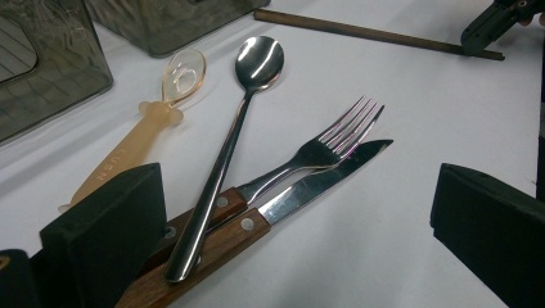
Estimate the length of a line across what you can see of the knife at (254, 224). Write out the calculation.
True size ~ 1.4 cm
Opposite edges: (246, 211), (262, 236)
Size in the image = sqrt((262 - 246)**2 + (236 - 211)**2) = 30 px
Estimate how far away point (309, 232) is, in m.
0.14
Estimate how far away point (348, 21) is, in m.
0.29
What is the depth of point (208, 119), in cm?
17.9
